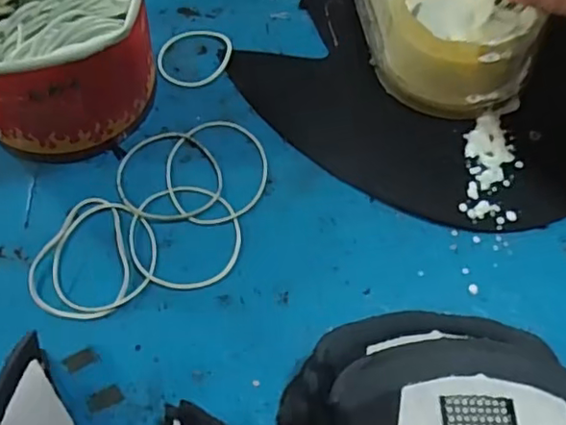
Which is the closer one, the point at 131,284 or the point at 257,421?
the point at 257,421

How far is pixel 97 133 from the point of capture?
0.295 m

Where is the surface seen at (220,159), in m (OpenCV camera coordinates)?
(-0.032, -0.027, 0.309)

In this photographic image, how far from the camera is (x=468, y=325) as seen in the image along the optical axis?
0.249 metres

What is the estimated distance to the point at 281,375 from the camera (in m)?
0.256

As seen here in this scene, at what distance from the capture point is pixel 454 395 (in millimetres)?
215

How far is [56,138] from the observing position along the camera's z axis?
287 millimetres

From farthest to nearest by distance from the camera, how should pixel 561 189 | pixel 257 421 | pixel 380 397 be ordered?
1. pixel 561 189
2. pixel 257 421
3. pixel 380 397

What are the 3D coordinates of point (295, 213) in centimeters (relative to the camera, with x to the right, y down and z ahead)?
(0.6, 0.1, 29.4)

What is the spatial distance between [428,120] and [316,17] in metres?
0.096

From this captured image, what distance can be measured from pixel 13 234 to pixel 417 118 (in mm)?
213

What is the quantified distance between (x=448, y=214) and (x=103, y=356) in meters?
0.171

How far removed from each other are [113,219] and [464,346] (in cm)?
16.8

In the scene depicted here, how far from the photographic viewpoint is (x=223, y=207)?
295 millimetres

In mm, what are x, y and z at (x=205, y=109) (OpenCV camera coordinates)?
(-42, -56, 327)

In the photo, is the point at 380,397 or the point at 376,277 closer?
the point at 380,397

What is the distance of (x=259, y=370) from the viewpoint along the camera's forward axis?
257mm

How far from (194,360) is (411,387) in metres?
0.094

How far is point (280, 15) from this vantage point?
36.3cm

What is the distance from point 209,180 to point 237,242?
0.038 m

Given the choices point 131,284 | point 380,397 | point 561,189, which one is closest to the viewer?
point 380,397

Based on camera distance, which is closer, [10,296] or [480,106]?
[10,296]

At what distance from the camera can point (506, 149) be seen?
310mm
